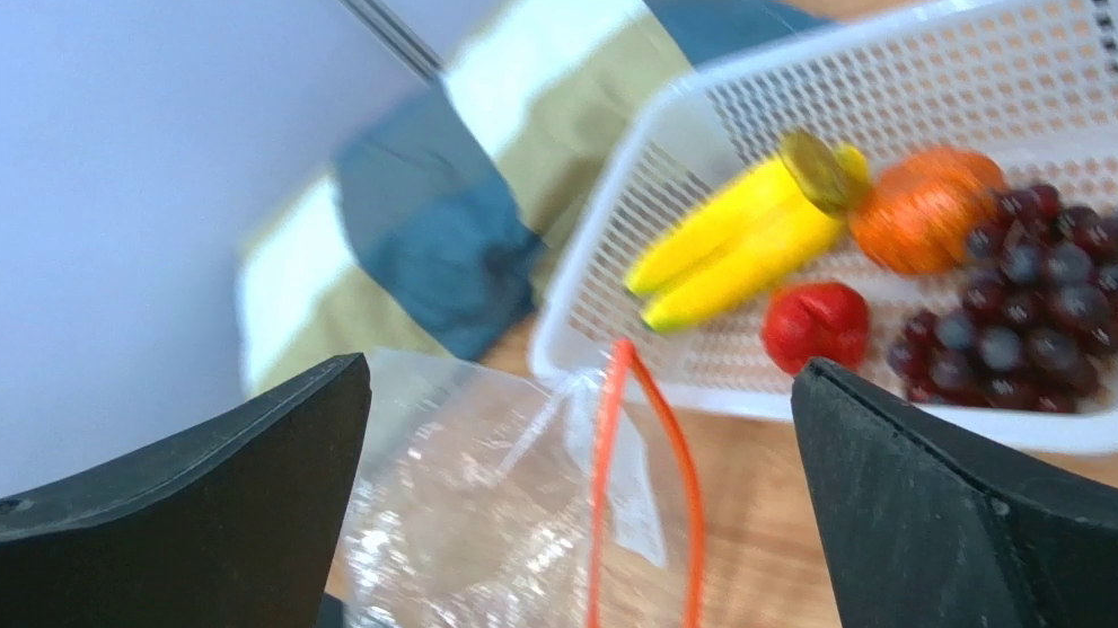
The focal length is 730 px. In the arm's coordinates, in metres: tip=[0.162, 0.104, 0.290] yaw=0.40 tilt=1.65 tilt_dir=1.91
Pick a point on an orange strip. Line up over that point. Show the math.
Orange strip: pixel (625, 364)
Going straight down, the gripper lands: below the picture
Gap right in the picture ≈ -0.082 m
Gap up in the picture ≈ 0.137 m
Picture right, in the arm's axes = (cos(yaw), sin(yaw)) = (cos(0.40), sin(0.40)) = (0.921, 0.389)
Picture up, in the arm's axes = (-sin(yaw), cos(yaw)) = (-0.389, 0.921)
Move = gap right · picture right + gap up · picture up = -0.082 · (0.921, 0.389) + 0.137 · (-0.389, 0.921) = (-0.129, 0.094) m
Goal = tip + move = (0.162, 0.104) + (-0.129, 0.094) = (0.033, 0.198) m
Distance to move = √((-0.129)² + 0.094²) = 0.160 m
Lined up before moving (within 0.02 m)? 0.160 ≥ 0.02, so no
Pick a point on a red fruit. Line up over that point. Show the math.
Red fruit: pixel (816, 319)
Going straight down, the gripper lands: below the picture
Gap right in the picture ≈ -0.010 m
Gap up in the picture ≈ 0.190 m
Picture right, in the arm's axes = (cos(yaw), sin(yaw)) = (cos(0.40), sin(0.40)) = (0.921, 0.389)
Picture up, in the arm's axes = (-sin(yaw), cos(yaw)) = (-0.389, 0.921)
Move = gap right · picture right + gap up · picture up = -0.010 · (0.921, 0.389) + 0.190 · (-0.389, 0.921) = (-0.083, 0.171) m
Goal = tip + move = (0.162, 0.104) + (-0.083, 0.171) = (0.079, 0.275) m
Distance to move = √((-0.083)² + 0.171²) = 0.190 m
Lined up before moving (within 0.02 m)? 0.190 ≥ 0.02, so no
